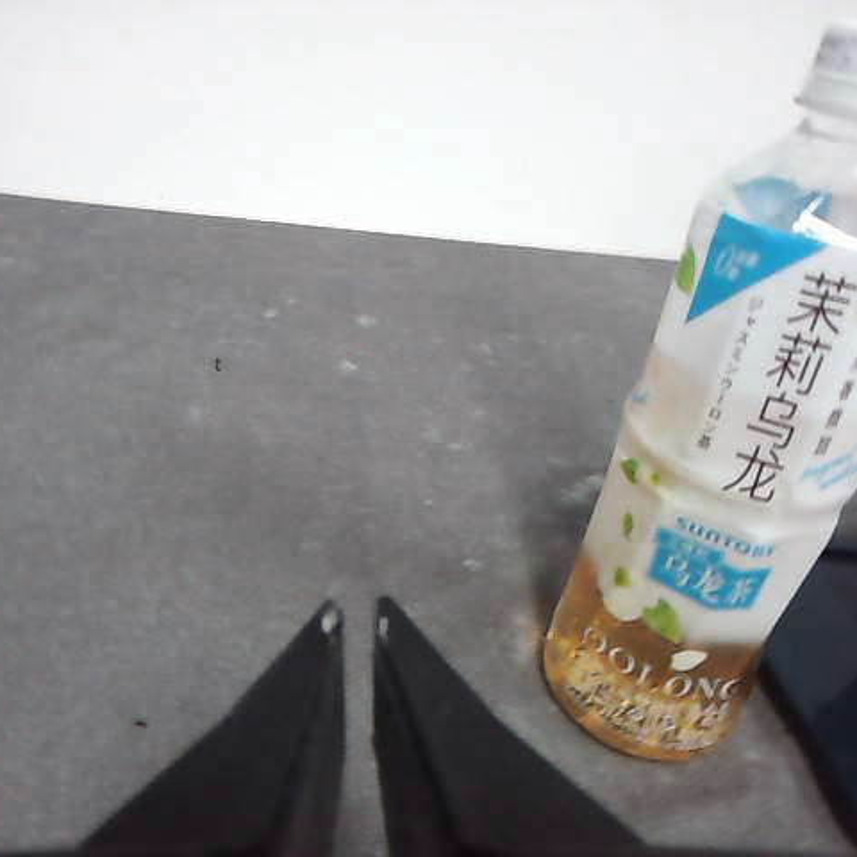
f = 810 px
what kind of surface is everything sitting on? a grey, slightly marked tabletop
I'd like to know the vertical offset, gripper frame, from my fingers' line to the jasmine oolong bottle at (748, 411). up: 0.004 m
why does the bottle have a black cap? it doesn't, the cap on the bottle is white.
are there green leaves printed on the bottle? yes, a few green leaves
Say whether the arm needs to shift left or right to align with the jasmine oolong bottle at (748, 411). right
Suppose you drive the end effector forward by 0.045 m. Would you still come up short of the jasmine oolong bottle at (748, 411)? yep
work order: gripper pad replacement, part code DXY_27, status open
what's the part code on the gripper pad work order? the part code is DXY_27.
